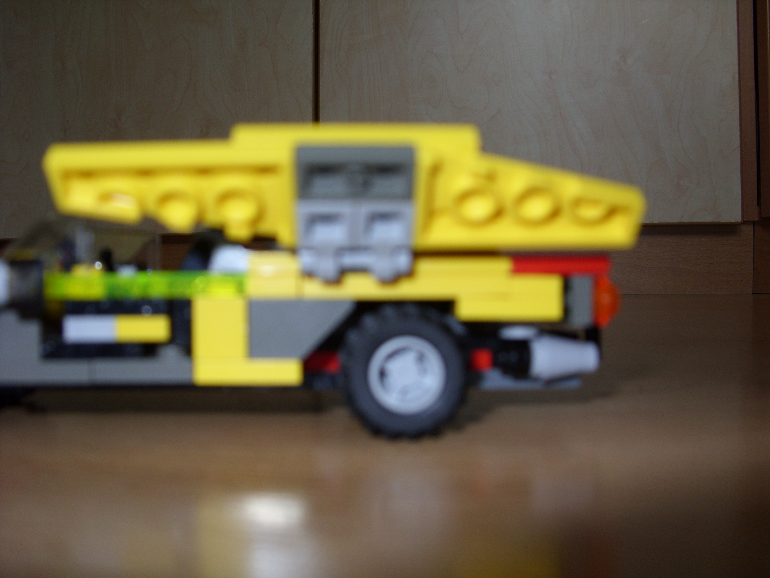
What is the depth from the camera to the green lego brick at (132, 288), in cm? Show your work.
Edges: (44, 286), (245, 284)
True size across the view ≈ 3.2 cm
Size in pixels = √((245 - 44)² + (286 - 284)²) = 201 px
Focal length ≈ 840 px
Distance = focal length × true size / size in pixels = 840 × 3.2 / 201 = 13.4 cm
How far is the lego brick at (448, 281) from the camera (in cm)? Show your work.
Edges: (301, 287), (563, 287)
True size across the view ≈ 4.1 cm
Size in pixels = 563 - 301 = 262 px
Distance = focal length × true size / size in pixels = 840 × 4.1 / 262 = 13.1 cm
